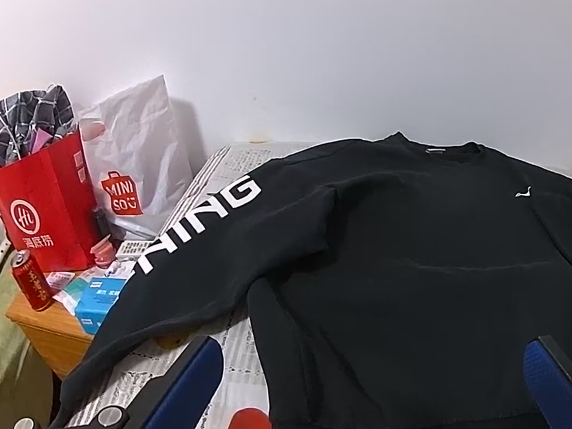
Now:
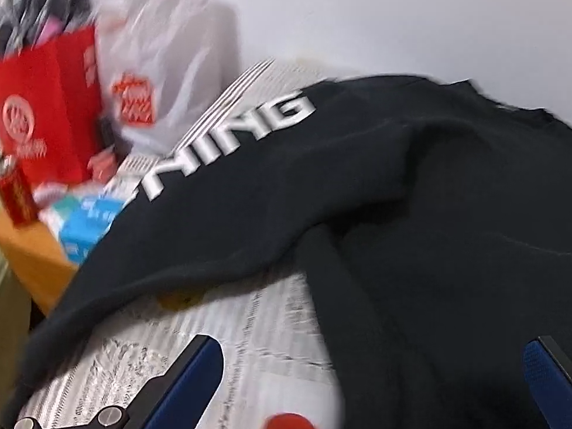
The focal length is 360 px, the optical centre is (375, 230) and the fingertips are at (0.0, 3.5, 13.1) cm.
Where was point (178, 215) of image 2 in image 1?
[165, 283]
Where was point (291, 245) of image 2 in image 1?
[244, 294]
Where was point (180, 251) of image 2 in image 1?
[170, 308]
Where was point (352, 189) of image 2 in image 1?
[285, 248]
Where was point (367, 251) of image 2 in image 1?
[300, 292]
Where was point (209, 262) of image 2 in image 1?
[190, 312]
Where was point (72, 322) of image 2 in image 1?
[98, 362]
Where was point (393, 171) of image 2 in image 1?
[317, 229]
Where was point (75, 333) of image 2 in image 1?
[100, 370]
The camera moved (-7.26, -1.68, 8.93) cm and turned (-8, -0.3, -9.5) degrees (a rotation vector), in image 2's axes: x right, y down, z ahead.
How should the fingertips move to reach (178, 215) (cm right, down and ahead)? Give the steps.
In image 1: (165, 283)
Lens distortion: too large to triangulate
Depth by eye ≈ 27.2 cm
Right of the camera ≈ -16.6 cm
Down from the camera ≈ -1.3 cm
Offset = (right, down, depth) − fingertips = (-16.6, -1.3, 27.2) − (0.0, 3.5, 13.1) = (-16.6, -4.8, 14.1) cm
Would the fingertips close on that exact spot? no
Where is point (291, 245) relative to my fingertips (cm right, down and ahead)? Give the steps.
In image 1: (244, 294)
Lens distortion: too large to triangulate
Depth by eye ≈ 25.0 cm
Right of the camera = (x − centre x) × depth ÷ focal length = (291 − 375) × 25.0 ÷ 360 = -5.8 cm
Down from the camera = (y − centre y) × depth ÷ focal length = (245 − 230) × 25.0 ÷ 360 = 1.0 cm
Offset = (right, down, depth) − fingertips = (-5.8, 1.0, 25.0) − (0.0, 3.5, 13.1) = (-5.8, -2.5, 11.9) cm
Would the fingertips close on that exact spot? no
